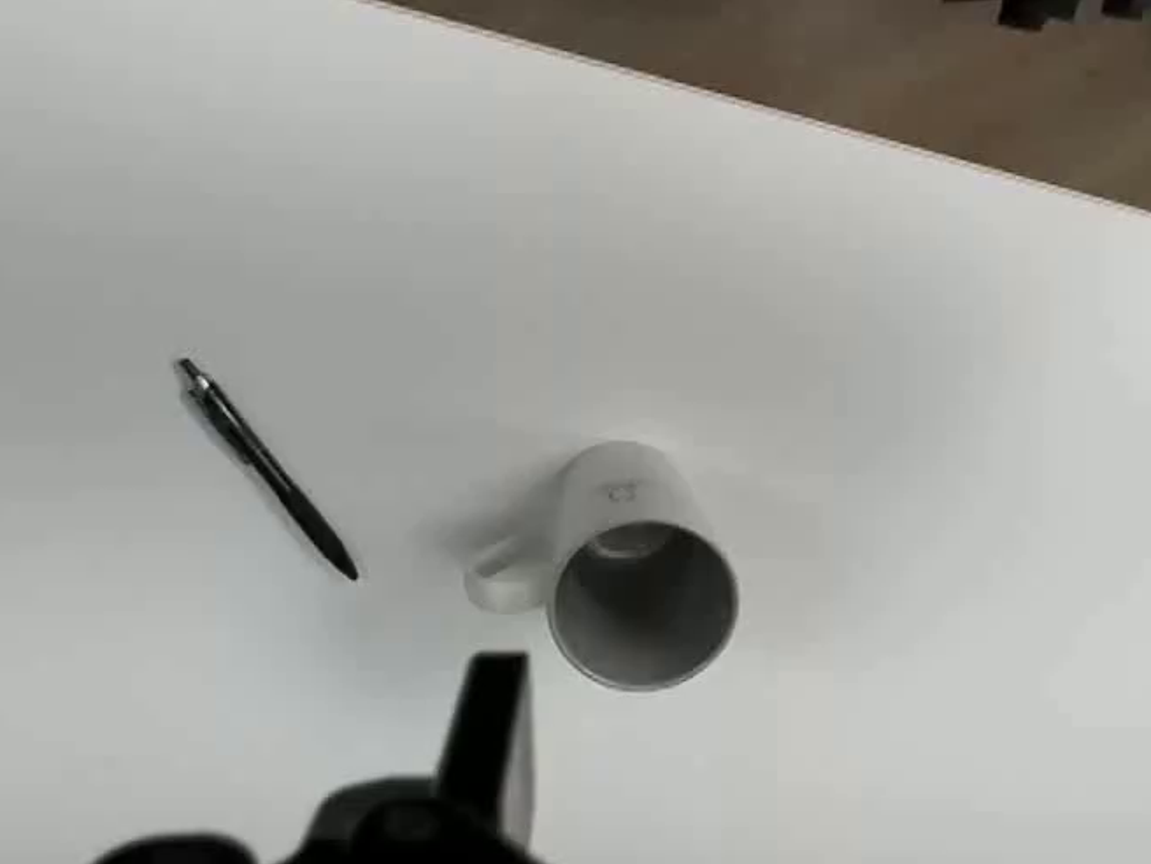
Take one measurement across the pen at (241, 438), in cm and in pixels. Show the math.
Real span ≈ 13.9 cm
Edges: (177, 363), (358, 575)
Span in pixels = √((358 − 177)² + (575 − 363)²) = 279 px
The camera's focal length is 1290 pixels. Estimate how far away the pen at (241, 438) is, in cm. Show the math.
Depth = focal length × real span ÷ span in pixels = 1290 × 13.9 ÷ 279 = 64.3 cm
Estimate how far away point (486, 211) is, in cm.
61.5
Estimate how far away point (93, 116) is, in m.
0.58
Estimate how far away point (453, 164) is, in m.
0.60
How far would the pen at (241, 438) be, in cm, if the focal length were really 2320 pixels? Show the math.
Depth = focal length × real span ÷ span in pixels = 2320 × 13.9 ÷ 279 = 115.6 cm
